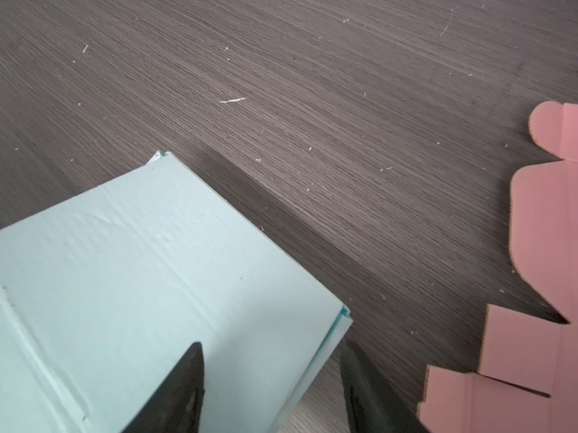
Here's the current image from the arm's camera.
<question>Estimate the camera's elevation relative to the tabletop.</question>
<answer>0.181 m.</answer>
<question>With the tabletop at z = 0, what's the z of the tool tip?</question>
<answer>0.078 m.</answer>
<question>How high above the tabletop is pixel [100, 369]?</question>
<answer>0.087 m.</answer>
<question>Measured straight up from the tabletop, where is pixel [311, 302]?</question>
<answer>0.050 m.</answer>
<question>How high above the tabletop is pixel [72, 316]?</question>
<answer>0.086 m.</answer>
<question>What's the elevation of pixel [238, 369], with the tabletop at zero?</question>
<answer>0.073 m.</answer>
